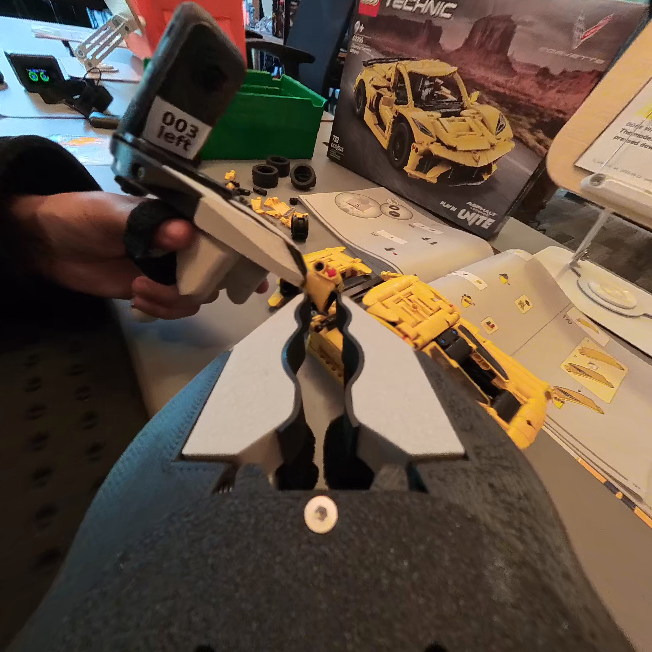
> Which is farther from the spot the photo was taken from, the spot at pixel [513, 153] or the spot at pixel [546, 476]?
The spot at pixel [513, 153].
> Which would the camera see as farther away: the spot at pixel [36, 37] or the spot at pixel [620, 240]?
The spot at pixel [620, 240].
> Which would the camera see as farther away: the spot at pixel [650, 366] or the spot at pixel [46, 261]?
The spot at pixel [650, 366].
> Need depth of the spot at pixel [285, 610] from the camera. Use mm.
39 mm.
> Let me check the distance from the spot at pixel [46, 261] to the spot at pixel [513, 153]. Use mm.
539 mm.
